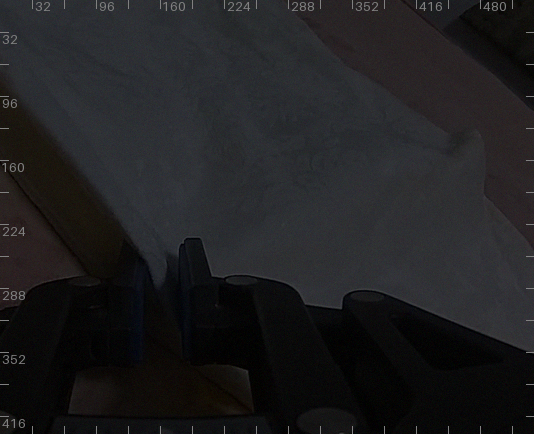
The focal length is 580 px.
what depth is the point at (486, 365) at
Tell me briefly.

In this image, the depth of the point at (486, 365) is roughly 78 millimeters.

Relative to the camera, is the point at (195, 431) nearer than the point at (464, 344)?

Yes.

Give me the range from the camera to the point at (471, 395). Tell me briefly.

The camera is separated from the point at (471, 395) by 68 millimeters.

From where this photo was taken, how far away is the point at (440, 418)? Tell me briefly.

The estimated depth of the point at (440, 418) from the camera is 64 millimeters.

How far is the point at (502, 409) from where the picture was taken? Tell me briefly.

Looking through the camera, the point at (502, 409) is about 65 millimeters away.

